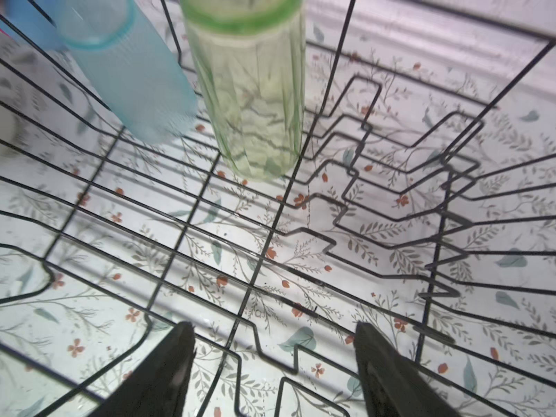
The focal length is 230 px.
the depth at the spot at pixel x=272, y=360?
about 21.4 centimetres
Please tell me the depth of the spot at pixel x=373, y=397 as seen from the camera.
about 8.2 centimetres
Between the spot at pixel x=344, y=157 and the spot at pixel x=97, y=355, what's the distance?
about 30.3 centimetres
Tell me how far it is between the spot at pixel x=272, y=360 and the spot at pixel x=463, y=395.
about 16.9 centimetres
